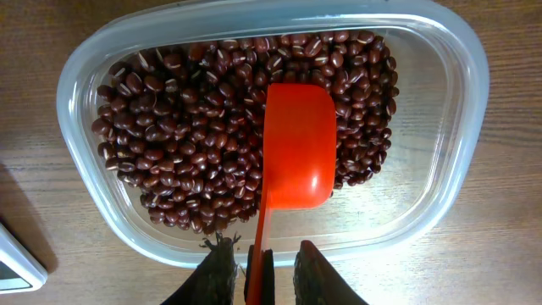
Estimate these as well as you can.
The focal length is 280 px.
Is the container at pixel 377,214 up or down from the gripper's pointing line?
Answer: The gripper should go down.
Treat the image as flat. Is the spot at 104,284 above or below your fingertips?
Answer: The spot at 104,284 appears below the fingertips in the image.
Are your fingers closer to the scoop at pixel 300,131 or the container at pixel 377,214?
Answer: Looks like the scoop.
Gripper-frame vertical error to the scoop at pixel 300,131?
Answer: The gripper should go 3.3 cm up.
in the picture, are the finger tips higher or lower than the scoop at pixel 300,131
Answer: In the picture, the finger tips appear lower than the scoop at pixel 300,131.
